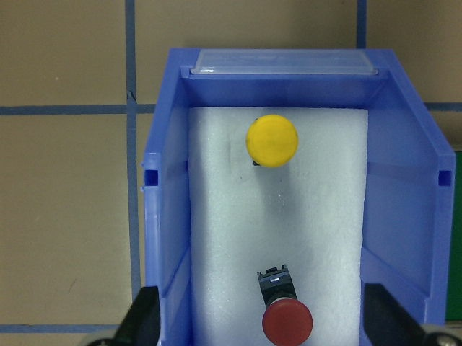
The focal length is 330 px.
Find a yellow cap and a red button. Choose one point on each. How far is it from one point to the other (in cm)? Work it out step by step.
Yellow cap: at (271, 140), depth ≈ 24.0 cm
Red button: at (287, 320), depth ≈ 25.4 cm
Gap in the image plane ≈ 13.6 cm
Depth gap = 25.4 − 24.0 = 1.4 cm
Total distance = √(gap in the image plane² + depth gap²) = √(13.6² + 1.4²) = 13.7 cm
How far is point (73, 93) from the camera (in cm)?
34.4
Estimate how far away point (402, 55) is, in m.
0.344
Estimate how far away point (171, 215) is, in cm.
25.1
